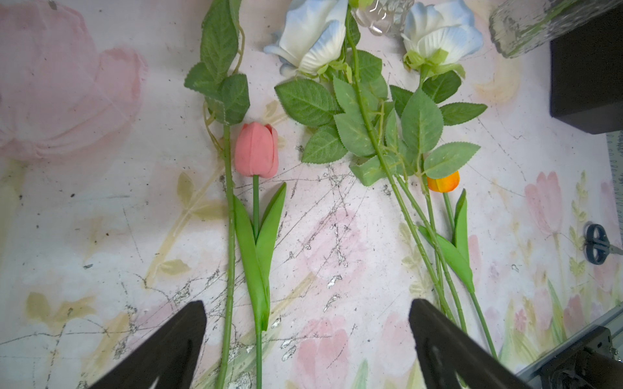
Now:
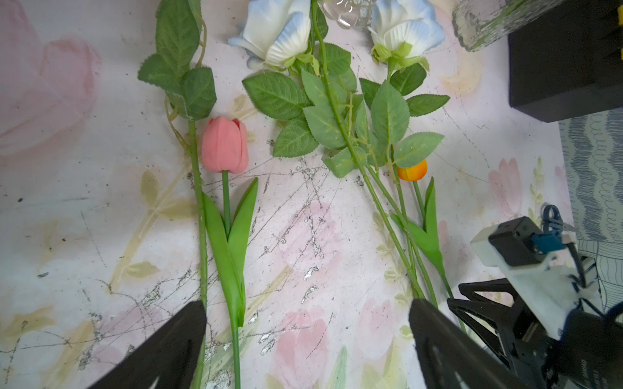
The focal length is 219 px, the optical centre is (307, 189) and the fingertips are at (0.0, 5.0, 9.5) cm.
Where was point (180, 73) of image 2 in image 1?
[219, 79]
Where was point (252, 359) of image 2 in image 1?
[273, 364]
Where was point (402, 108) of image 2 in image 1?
[436, 117]
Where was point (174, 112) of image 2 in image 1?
[211, 117]
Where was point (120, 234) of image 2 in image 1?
[156, 232]
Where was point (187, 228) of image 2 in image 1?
[217, 229]
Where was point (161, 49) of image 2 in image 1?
[205, 58]
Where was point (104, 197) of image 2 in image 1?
[144, 196]
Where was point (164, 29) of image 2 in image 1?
[208, 38]
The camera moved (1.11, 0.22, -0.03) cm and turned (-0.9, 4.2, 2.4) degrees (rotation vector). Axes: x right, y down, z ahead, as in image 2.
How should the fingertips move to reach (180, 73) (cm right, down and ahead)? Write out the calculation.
Same point in image 1: (219, 79)
Lens distortion: small
Without the rotation = (219, 79) rotated by (0.9, -4.2, -2.4) degrees = (194, 75)
Disparity in x = 194 - 180 = 14 px
Pixels from centre = 194 - 307 = -113 px
Depth = (focal length * move right - pixels from centre * move ahead) / disparity = (219 * 1.11 - (-113) * (-0.03)) / 14 = (243.09 - 3.39) / 14 = 239.7 / 14 = 17.1 cm
Right of the camera ~ -9.9 cm
Down from the camera ~ -8.5 cm
Offset = (right, down, depth) - fingertips = (-9.9, -8.5, 17.1) - (0.0, 5.0, 9.5) = (-9.9, -13.5, 7.6) cm
Between the fingers? no
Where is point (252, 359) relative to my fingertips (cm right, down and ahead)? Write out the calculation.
Same point in image 1: (273, 364)
Lens distortion: small
Without the rotation = (273, 364) rotated by (0.9, -4.2, -2.4) degrees = (264, 362)
Disparity in x = 264 - 252 = 12 px
Pixels from centre = 264 - 307 = -43 px
Depth = (focal length * move right - pixels from centre * move ahead) / disparity = (219 * 1.11 - (-43) * (-0.03)) / 12 = (243.09 - 1.29) / 12 = 241.8 / 12 = 20.2 cm
Right of the camera ~ -5.1 cm
Down from the camera ~ 14.7 cm
Offset = (right, down, depth) - fingertips = (-5.1, 14.7, 20.2) - (0.0, 5.0, 9.5) = (-5.1, 9.7, 10.7) cm
Between the fingers? no
